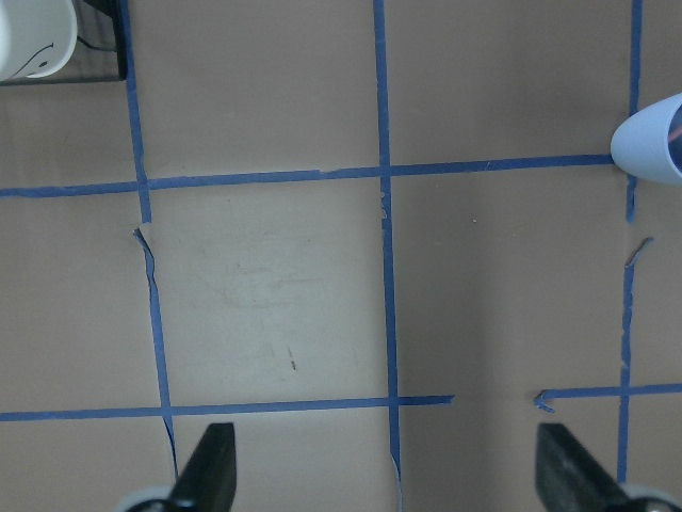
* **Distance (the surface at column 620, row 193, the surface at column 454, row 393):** 10.3 inches
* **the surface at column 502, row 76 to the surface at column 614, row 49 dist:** 4.2 inches
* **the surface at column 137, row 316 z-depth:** 20.3 inches
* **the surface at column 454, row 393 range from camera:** 20.6 inches
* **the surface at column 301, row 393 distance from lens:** 20.7 inches
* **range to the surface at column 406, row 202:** 19.4 inches
